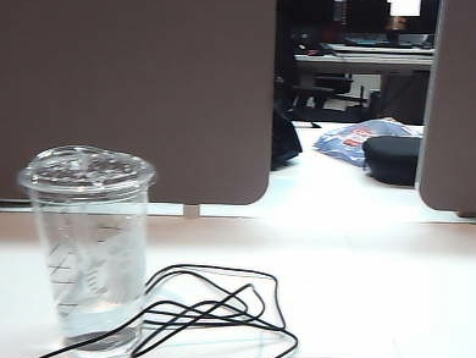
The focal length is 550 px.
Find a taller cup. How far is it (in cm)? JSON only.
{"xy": [87, 192], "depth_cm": 37.8}
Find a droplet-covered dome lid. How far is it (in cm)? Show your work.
Pixel: (73, 168)
Endpoints: (27, 167), (155, 173)
Span in the image = √((155 − 27)² + (173 − 167)²) = 128 px
Real span ≈ 8.8 cm
Distance from the camera = focal length × real span ÷ span in the image = 550 × 8.8 ÷ 128 = 37.8 cm
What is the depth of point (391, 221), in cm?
76.3
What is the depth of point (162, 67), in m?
0.653
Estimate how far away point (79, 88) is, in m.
0.655
